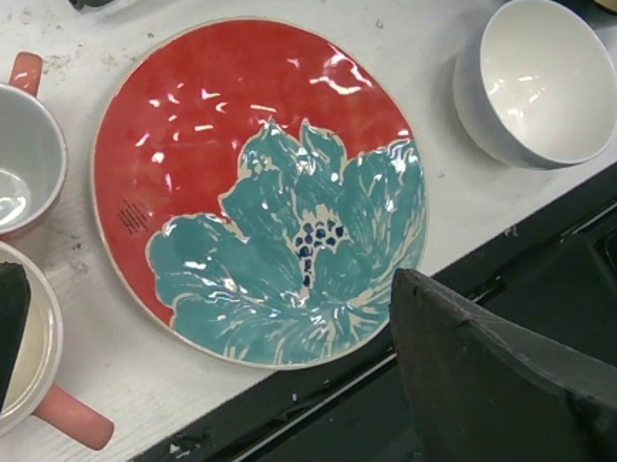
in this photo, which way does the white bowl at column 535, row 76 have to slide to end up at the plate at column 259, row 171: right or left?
left
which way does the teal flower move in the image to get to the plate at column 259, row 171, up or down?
up
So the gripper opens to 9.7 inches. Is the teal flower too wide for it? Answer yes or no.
no
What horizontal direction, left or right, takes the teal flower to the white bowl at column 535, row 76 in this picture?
right
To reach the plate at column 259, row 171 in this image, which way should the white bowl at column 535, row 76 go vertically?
down
